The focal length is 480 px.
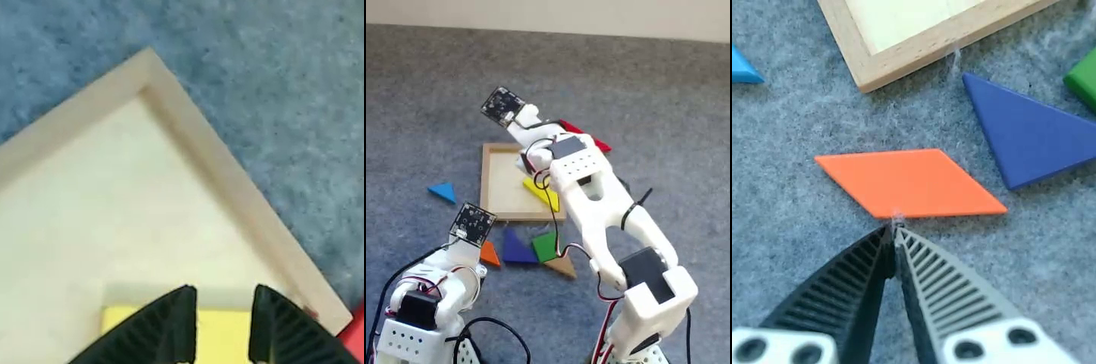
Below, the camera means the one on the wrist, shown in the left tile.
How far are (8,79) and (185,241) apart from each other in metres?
0.080

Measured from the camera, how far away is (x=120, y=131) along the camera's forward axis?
0.172 metres

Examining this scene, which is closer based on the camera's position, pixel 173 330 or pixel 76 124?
pixel 173 330

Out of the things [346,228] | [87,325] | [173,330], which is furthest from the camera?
[346,228]

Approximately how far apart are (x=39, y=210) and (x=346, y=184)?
0.373ft

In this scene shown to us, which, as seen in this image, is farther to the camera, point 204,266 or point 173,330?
point 204,266

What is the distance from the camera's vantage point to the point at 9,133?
168 millimetres

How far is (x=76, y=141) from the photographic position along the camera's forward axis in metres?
0.167

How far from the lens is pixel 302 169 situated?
18.3 centimetres

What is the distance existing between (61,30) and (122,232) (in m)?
0.073

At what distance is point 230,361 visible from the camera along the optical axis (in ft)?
0.529

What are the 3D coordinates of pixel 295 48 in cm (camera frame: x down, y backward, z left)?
(-5.2, -18.9, -4.5)

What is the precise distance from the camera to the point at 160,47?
0.590ft

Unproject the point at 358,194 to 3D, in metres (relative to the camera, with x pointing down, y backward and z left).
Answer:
(0.005, -0.186, -0.070)

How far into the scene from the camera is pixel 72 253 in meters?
0.164

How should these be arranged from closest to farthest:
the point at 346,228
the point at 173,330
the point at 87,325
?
the point at 173,330, the point at 87,325, the point at 346,228

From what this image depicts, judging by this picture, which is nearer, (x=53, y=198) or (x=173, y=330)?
(x=173, y=330)

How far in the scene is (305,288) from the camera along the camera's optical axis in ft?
0.556

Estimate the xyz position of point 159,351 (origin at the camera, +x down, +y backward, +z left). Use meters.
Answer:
(0.034, -0.097, 0.005)

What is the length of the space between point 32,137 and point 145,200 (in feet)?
0.135

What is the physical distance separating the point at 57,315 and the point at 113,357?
72mm

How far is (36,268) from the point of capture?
0.162m
